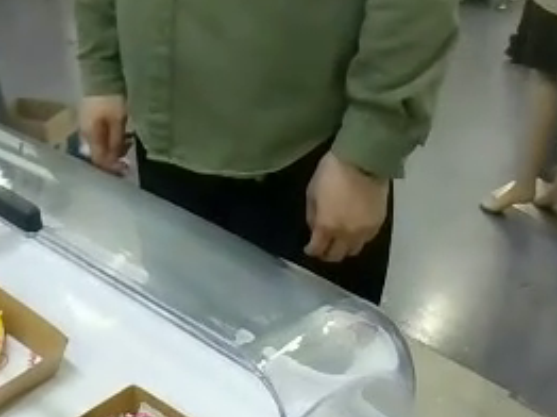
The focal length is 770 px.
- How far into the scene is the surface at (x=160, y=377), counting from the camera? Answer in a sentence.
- In this image, the depth of the surface at (x=160, y=377) is roughly 0.56 meters.
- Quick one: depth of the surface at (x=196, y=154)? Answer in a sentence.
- Relative to the camera, the surface at (x=196, y=154) sits at a depth of 0.87 meters.
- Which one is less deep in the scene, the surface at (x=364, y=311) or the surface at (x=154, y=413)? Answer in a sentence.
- Between the surface at (x=364, y=311) and the surface at (x=154, y=413), the one closer to the camera is the surface at (x=364, y=311).
